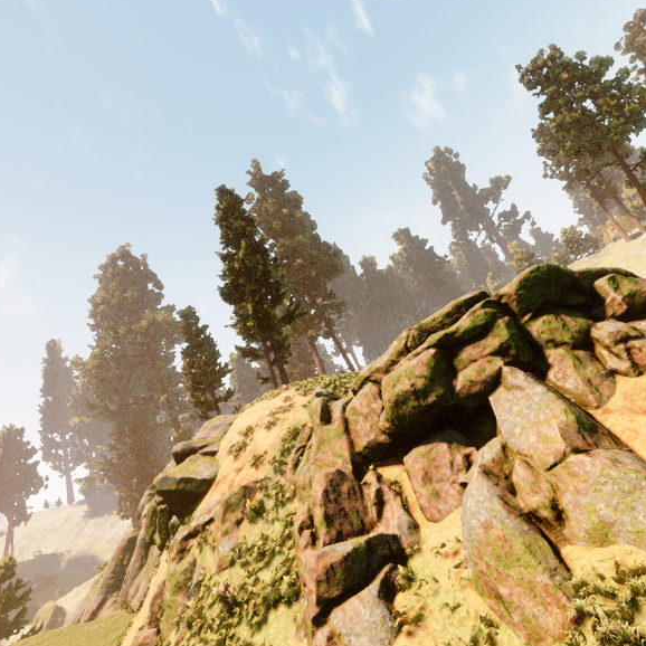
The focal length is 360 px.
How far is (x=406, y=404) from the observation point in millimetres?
10071

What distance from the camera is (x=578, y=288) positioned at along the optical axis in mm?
10070

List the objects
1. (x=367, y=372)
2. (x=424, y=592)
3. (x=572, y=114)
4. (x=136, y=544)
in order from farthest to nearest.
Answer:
(x=572, y=114), (x=136, y=544), (x=367, y=372), (x=424, y=592)

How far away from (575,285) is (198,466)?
15.9 meters

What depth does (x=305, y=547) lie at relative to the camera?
8.98m

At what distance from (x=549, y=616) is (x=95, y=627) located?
2392cm

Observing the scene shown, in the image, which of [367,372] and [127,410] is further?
[127,410]

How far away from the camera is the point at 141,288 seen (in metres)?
73.7

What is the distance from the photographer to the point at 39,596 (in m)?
76.4

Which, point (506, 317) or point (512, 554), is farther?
point (506, 317)

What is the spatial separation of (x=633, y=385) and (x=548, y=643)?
5.52 m

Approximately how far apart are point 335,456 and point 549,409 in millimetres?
6526

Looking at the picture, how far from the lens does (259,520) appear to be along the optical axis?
39.8 feet

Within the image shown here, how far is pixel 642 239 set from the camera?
4655 centimetres

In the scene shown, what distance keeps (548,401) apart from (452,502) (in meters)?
3.29

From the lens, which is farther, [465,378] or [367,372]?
[367,372]

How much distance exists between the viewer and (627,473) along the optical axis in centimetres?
562

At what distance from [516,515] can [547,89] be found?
38868 millimetres

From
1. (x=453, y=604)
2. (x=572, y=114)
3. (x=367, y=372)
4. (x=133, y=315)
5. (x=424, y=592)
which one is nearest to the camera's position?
(x=453, y=604)

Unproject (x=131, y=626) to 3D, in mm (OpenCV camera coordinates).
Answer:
(-7901, 12494, 15125)

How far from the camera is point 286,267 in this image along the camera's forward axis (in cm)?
5299

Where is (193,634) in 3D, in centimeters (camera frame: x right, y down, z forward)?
(-368, 886, 1045)

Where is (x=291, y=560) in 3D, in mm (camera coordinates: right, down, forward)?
(-894, 6642, 10187)
